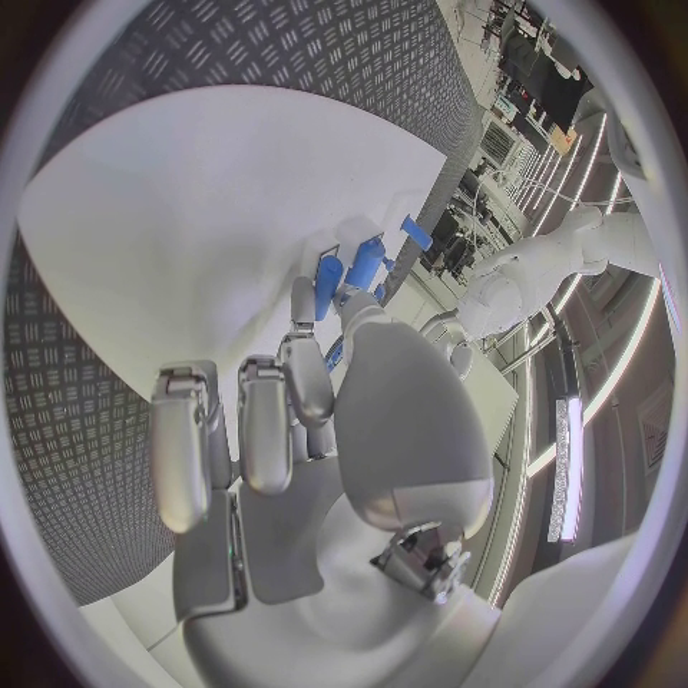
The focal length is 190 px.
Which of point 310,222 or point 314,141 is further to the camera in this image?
point 310,222

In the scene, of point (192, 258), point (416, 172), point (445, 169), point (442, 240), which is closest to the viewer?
point (192, 258)

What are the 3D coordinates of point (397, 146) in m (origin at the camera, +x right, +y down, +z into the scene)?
(0.049, -0.127, 0.119)

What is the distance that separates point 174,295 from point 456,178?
0.60 metres

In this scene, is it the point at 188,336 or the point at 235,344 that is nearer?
the point at 188,336

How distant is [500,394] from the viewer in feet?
3.36

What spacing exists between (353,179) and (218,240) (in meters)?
0.09

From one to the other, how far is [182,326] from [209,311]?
0.01m

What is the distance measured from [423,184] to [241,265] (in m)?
0.25

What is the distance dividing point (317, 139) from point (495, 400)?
1511 mm

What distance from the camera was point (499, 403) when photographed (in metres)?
1.02

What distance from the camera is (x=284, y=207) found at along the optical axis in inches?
3.28

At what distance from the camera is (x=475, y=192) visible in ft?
1.73

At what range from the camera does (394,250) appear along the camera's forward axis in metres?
0.28

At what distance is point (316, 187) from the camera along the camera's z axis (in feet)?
0.30

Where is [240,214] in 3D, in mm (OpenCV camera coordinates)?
(-40, -43, 67)

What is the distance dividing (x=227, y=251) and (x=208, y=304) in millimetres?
23

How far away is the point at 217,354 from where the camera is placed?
103 millimetres

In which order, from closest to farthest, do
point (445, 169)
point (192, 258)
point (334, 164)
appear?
point (192, 258) → point (334, 164) → point (445, 169)

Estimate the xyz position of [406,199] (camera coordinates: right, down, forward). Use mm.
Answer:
(83, -137, 196)

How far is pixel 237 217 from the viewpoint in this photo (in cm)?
6.7

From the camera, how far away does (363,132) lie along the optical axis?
87mm

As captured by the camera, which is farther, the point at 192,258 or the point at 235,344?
the point at 235,344
